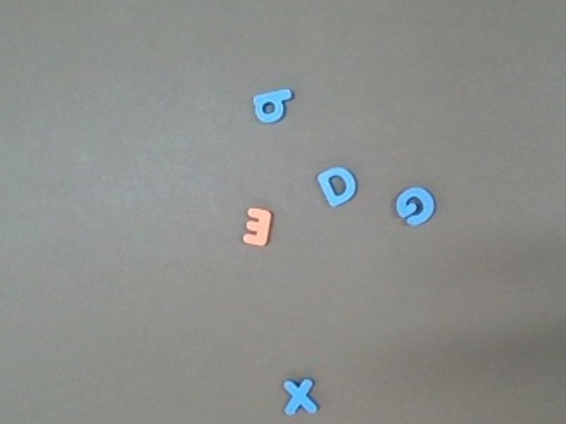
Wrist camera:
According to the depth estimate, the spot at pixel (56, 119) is 63 cm from the camera.
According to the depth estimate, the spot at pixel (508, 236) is 57 cm from the camera.
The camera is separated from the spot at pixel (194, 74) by 61 cm.
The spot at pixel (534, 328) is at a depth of 57 cm.
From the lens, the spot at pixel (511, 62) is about 57 cm away.
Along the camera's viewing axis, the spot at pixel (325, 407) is 60 cm out.
